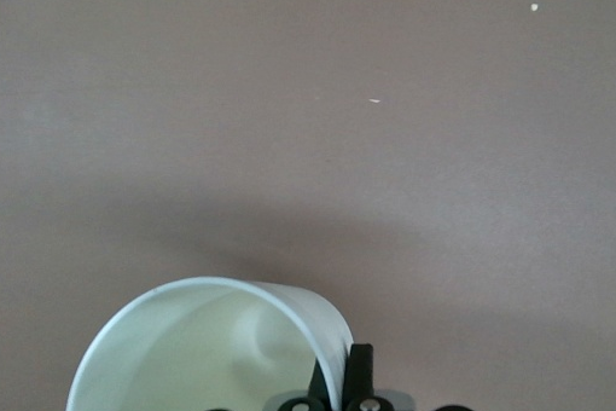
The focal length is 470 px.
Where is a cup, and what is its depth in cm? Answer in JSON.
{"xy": [202, 343], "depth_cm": 18.6}
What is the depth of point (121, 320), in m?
0.144
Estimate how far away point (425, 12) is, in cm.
31.5
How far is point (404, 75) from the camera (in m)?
0.313
